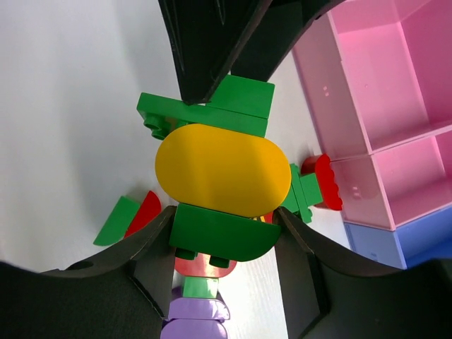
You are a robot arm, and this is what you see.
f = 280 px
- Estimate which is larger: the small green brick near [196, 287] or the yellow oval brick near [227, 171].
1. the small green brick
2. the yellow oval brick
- 2
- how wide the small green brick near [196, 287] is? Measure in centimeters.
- 1.8 centimeters
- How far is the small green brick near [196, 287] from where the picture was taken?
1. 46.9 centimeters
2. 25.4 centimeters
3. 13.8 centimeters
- 2
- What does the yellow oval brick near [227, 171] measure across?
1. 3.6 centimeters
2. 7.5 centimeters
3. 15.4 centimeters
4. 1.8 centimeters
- 1
